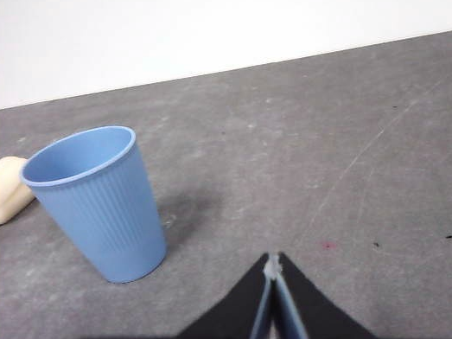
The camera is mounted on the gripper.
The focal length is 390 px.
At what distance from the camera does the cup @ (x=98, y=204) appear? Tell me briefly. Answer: Looking through the camera, the cup @ (x=98, y=204) is about 26.1cm away.
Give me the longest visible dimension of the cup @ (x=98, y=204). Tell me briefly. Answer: Judging from the image, the cup @ (x=98, y=204) is about 12.0cm long.
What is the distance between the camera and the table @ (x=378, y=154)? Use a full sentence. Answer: From the look of it, the table @ (x=378, y=154) is 39.5cm from the camera.
